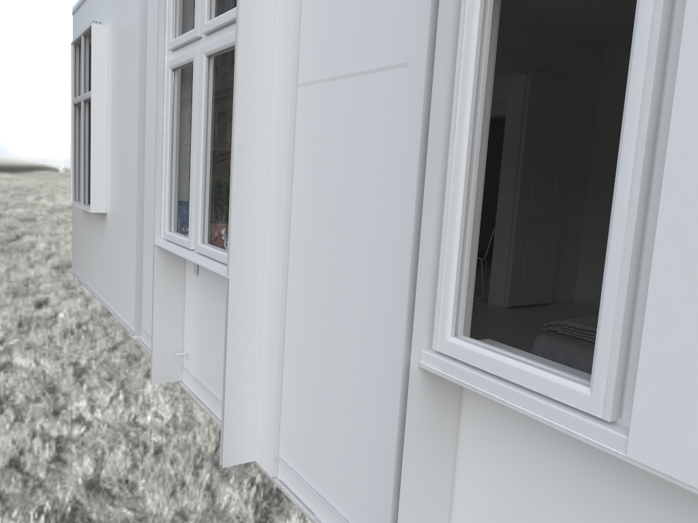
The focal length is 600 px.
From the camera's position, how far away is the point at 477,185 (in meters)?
1.46

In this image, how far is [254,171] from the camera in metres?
2.37

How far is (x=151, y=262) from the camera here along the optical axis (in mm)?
3970

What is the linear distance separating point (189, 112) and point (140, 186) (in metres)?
1.54

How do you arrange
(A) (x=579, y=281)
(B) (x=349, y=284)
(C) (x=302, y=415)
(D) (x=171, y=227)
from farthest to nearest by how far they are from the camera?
(A) (x=579, y=281), (D) (x=171, y=227), (C) (x=302, y=415), (B) (x=349, y=284)

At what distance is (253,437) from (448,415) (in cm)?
126

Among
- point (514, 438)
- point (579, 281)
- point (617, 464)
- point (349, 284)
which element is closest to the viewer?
point (617, 464)

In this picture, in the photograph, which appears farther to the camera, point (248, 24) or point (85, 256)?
point (85, 256)

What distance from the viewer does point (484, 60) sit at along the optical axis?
1.31 m

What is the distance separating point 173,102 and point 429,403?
2.31 m

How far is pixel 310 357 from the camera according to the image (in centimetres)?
220

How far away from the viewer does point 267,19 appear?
2307 mm

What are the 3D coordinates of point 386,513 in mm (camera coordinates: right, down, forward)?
(112, 765, 1822)

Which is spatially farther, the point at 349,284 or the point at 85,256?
the point at 85,256

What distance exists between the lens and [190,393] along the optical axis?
330cm

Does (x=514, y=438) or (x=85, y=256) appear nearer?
(x=514, y=438)

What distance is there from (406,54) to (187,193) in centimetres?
162

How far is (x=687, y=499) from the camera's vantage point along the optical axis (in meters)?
1.06

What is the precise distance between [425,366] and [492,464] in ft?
0.97

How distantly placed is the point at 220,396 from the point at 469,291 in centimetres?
184

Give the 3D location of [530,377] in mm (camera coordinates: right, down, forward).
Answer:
(353, 230, 1176)

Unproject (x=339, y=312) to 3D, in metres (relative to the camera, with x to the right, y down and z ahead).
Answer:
(-0.03, 0.18, 2.02)

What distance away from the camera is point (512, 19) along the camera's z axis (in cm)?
557
